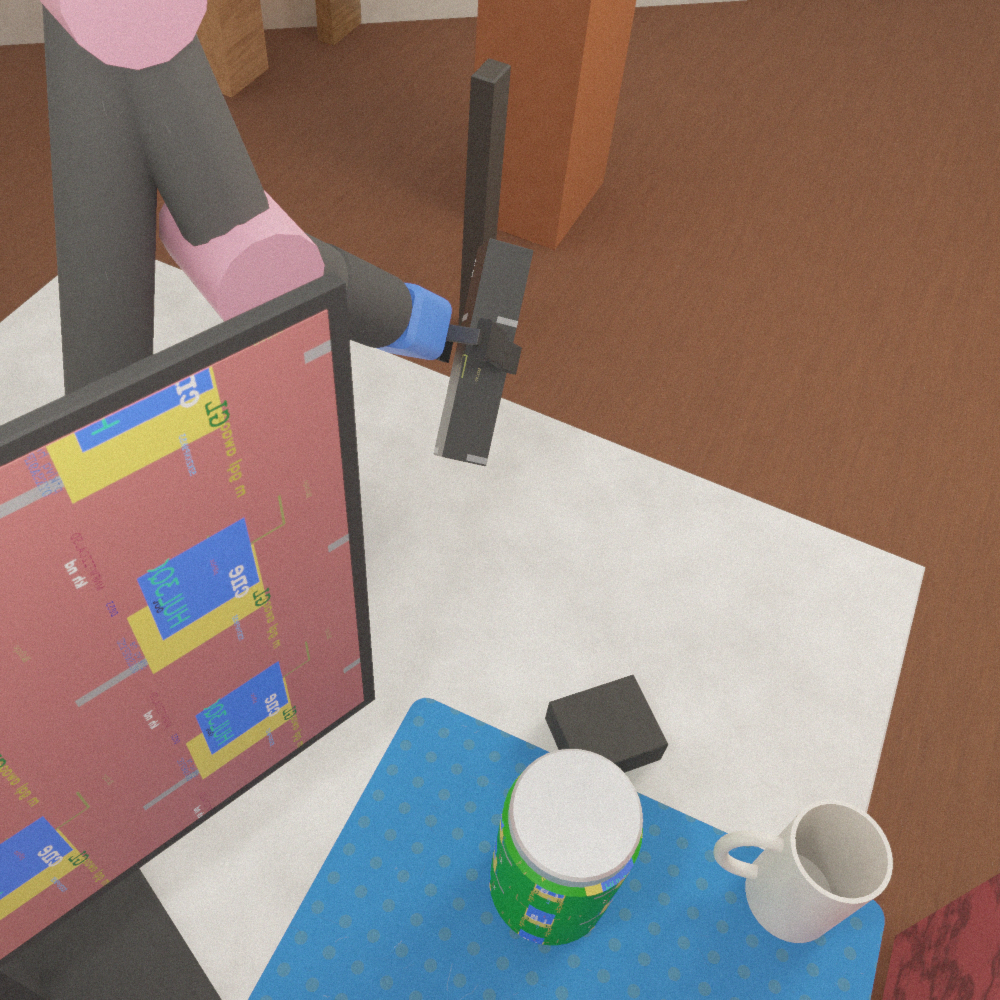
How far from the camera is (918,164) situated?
2.831 metres

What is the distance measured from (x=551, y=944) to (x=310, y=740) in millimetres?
230

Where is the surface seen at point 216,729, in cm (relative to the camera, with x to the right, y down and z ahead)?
(-14.8, 12.0, 50.3)

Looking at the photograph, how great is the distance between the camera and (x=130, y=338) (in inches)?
21.83

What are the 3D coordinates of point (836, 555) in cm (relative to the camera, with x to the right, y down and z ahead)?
(31.3, 5.2, 89.4)

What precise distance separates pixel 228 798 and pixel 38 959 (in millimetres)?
201

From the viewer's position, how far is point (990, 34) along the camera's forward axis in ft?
11.008

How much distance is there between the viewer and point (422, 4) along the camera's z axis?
3.091 metres

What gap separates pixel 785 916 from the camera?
65.5cm

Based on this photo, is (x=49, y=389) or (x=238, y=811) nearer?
(x=238, y=811)

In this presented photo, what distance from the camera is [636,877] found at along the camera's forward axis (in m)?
0.704

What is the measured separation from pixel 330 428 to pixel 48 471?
0.118 meters

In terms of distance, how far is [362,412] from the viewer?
37.72 inches

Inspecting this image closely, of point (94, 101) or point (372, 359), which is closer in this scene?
point (94, 101)

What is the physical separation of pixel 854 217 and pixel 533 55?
3.522 feet

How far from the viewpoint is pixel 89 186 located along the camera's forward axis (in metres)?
0.482

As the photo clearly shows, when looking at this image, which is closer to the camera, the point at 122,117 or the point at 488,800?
the point at 122,117
